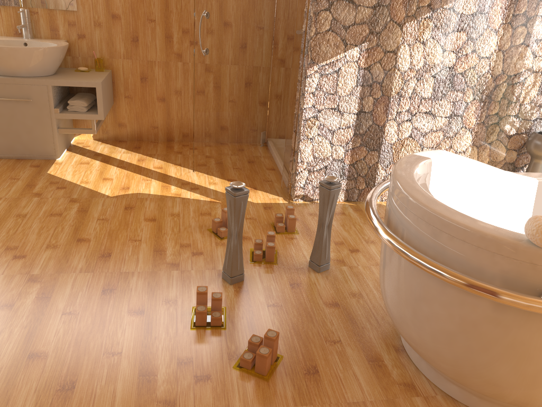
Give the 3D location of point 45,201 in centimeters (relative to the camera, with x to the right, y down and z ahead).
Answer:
(-133, -1, 278)

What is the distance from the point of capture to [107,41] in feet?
11.7

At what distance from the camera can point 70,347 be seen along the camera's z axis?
171cm

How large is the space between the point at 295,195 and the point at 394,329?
1249mm

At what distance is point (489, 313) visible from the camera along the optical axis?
1324mm

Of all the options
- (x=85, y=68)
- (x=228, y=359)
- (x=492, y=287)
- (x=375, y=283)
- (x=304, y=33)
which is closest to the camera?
(x=492, y=287)

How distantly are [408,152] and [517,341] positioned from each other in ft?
6.01

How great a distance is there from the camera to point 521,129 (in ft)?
10.0

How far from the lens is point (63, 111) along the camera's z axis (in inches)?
131

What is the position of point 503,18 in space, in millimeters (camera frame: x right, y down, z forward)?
(1349, -1075, 2727)

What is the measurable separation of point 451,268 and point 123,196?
216 cm

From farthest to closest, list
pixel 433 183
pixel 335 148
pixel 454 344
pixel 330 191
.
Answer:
1. pixel 335 148
2. pixel 330 191
3. pixel 433 183
4. pixel 454 344

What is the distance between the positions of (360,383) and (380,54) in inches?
72.6

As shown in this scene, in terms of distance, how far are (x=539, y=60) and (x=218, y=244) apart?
2.24 m

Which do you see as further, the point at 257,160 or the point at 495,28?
the point at 257,160

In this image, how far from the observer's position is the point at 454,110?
292 cm

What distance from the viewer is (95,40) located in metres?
3.57

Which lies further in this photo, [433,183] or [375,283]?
[375,283]

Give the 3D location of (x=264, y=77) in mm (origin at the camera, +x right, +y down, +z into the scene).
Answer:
(-53, -1017, 3783)

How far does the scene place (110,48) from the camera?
3607 millimetres

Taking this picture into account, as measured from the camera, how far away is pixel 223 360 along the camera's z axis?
1712 mm

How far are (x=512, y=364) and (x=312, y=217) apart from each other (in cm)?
161

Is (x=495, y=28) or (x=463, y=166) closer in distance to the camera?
(x=463, y=166)
